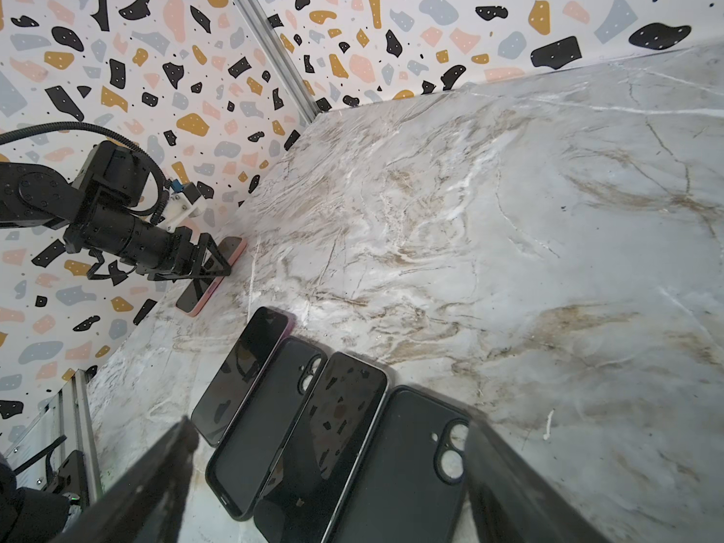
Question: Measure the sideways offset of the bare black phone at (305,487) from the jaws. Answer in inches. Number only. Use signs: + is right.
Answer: -0.7

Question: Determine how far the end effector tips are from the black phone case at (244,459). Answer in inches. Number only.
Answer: 10.3

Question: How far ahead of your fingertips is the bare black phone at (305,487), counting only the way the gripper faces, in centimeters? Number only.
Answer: 9.3

